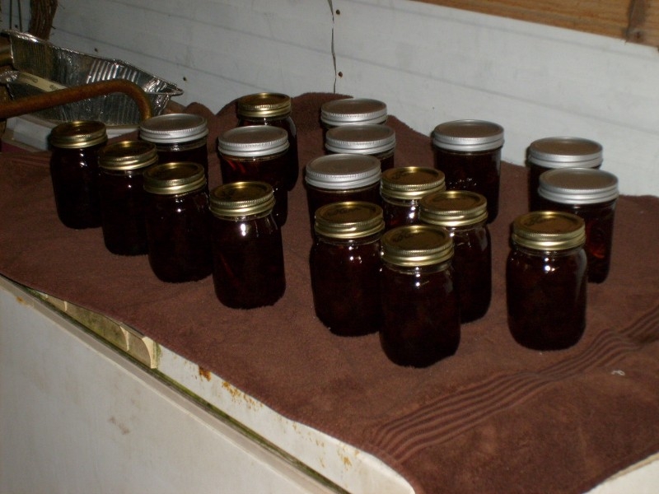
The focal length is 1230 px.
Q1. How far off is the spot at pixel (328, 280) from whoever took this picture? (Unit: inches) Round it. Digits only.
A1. 53

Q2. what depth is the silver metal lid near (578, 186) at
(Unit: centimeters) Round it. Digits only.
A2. 140

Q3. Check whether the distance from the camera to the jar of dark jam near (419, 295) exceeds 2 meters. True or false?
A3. False

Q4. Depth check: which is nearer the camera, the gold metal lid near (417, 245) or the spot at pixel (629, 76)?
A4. gold metal lid near (417, 245)

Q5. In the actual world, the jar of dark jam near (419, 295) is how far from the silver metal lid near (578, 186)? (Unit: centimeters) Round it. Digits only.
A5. 27

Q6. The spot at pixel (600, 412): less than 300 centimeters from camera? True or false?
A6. True

